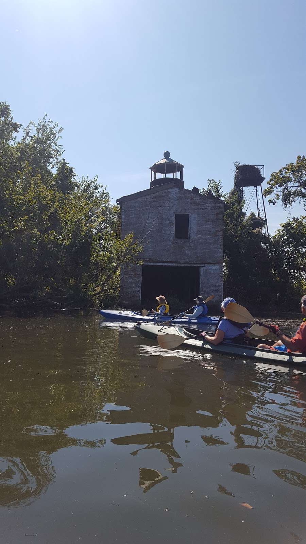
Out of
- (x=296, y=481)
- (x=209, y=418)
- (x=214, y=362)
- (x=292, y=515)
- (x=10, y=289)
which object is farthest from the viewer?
(x=10, y=289)

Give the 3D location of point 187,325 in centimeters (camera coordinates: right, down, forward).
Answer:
(110, 169, 1183)

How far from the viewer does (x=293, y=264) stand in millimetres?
24328

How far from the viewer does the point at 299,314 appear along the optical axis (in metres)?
21.2

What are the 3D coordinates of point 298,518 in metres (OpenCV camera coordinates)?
(0.90, 1.52, 2.32)

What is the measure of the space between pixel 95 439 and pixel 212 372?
3.43 meters

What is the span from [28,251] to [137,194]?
6.37m

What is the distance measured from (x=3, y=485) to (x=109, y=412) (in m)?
1.67

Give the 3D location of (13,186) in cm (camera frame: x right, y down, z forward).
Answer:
(-606, -371, 1630)

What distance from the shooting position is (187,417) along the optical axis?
4152 mm

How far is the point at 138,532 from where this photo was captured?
2180mm

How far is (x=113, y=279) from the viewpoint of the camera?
64.4ft

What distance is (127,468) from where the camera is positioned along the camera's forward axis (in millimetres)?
2928

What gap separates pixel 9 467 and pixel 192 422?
6.17ft

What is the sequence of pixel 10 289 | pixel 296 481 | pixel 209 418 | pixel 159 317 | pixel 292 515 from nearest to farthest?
pixel 292 515 < pixel 296 481 < pixel 209 418 < pixel 159 317 < pixel 10 289

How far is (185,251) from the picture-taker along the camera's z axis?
761 inches

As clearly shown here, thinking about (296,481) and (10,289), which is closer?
(296,481)

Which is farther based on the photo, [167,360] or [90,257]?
[90,257]

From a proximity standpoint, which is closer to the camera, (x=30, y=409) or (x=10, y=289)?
(x=30, y=409)

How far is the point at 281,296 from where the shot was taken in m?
24.0

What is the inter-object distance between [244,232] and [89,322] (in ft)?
47.5

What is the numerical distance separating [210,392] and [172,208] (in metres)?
15.1

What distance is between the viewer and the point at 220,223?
19625 mm
